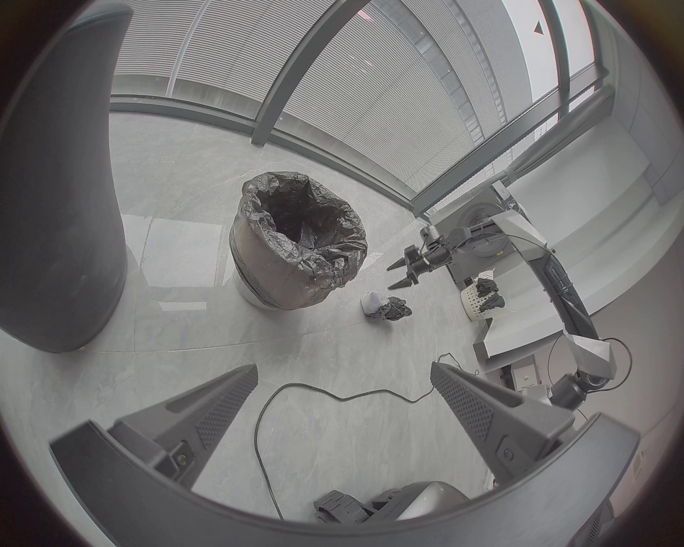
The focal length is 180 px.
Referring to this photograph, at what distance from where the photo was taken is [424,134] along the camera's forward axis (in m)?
0.954

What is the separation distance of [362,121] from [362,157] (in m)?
0.248

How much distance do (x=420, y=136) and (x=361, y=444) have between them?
5.070ft

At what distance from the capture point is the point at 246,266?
0.246m

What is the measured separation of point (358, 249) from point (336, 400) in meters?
0.379

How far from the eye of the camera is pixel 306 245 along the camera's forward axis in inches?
16.52

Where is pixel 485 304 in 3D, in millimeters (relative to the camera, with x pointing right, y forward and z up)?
(1084, 1161, -221)

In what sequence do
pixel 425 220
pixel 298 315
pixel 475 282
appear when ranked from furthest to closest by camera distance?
pixel 425 220
pixel 475 282
pixel 298 315

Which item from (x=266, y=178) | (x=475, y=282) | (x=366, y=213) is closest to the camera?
(x=266, y=178)

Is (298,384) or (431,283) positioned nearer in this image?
(298,384)

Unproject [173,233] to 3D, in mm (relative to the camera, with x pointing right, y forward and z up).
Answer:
(-408, 344, 102)

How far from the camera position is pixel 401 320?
0.734 m

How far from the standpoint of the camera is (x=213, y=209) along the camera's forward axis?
439 mm

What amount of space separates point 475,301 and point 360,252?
1389 millimetres

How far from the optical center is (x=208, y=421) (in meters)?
0.045

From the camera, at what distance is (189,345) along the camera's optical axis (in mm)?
284

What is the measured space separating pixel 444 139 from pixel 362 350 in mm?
1433

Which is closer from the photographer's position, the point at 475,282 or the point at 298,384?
the point at 298,384

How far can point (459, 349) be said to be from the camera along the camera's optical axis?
0.970m

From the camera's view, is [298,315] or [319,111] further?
[319,111]

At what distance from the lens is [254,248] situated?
23.0 centimetres

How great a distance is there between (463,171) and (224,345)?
1.832 metres

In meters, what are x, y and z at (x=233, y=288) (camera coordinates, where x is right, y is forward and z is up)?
(-0.253, 0.396, -0.032)
